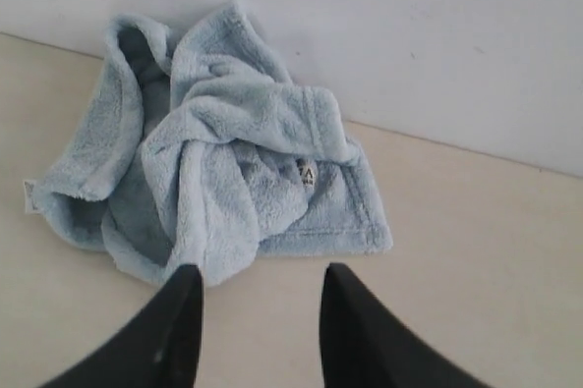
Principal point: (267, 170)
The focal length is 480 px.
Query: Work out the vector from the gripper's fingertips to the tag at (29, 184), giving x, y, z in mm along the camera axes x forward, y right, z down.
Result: (300, -204, -19)
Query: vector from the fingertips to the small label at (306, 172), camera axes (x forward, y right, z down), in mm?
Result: (294, 34, -29)
